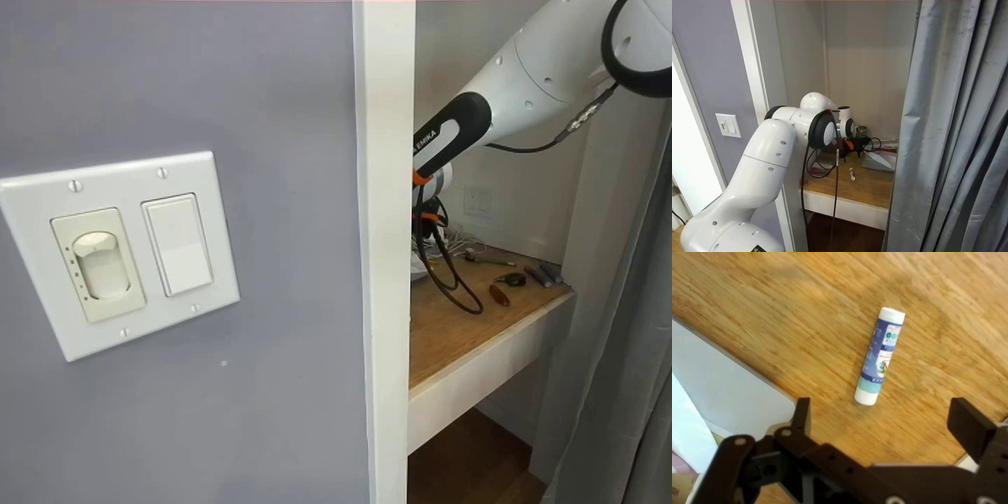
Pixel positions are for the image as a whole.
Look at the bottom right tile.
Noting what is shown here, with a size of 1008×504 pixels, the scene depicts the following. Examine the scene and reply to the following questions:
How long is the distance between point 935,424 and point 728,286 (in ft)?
0.864

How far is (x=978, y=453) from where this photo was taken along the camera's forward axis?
0.431ft

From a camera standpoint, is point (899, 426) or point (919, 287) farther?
point (899, 426)

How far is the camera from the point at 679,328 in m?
0.269

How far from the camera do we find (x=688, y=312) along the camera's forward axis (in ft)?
0.897

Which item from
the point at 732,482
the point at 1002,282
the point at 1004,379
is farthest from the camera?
the point at 1004,379

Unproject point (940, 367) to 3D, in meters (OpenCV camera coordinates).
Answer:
(0.101, -0.011, 0.262)

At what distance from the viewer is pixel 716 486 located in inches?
3.28

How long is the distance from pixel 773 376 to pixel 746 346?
4.4 centimetres

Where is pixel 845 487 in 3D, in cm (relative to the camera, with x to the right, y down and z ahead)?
(0.2, 3.3, 7.8)

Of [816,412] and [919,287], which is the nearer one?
[919,287]

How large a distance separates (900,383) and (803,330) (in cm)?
11.6

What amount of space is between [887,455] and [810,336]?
0.165 m

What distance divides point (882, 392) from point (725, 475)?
0.688ft

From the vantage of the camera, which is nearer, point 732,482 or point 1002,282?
point 732,482

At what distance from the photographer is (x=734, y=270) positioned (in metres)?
0.253

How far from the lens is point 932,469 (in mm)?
97

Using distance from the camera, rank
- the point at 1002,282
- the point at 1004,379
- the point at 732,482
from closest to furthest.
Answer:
1. the point at 732,482
2. the point at 1002,282
3. the point at 1004,379

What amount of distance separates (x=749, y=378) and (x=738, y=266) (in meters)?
0.114

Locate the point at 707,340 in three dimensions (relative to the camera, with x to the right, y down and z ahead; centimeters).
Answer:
(-14.4, -4.1, 27.6)

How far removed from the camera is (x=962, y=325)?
24.6 centimetres

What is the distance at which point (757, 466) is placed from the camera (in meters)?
0.109

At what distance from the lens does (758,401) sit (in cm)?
28.6
